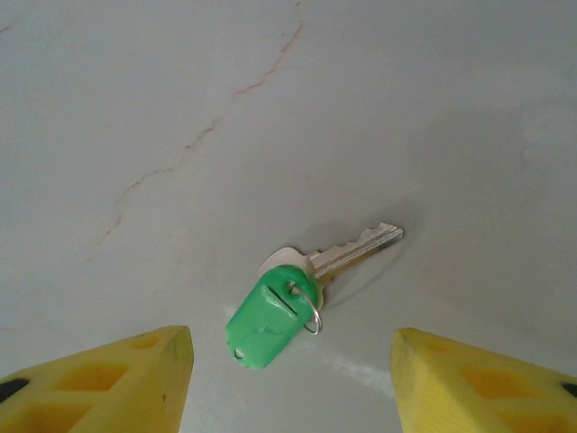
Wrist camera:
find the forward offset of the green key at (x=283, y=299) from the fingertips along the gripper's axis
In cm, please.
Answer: approx. 2.7 cm
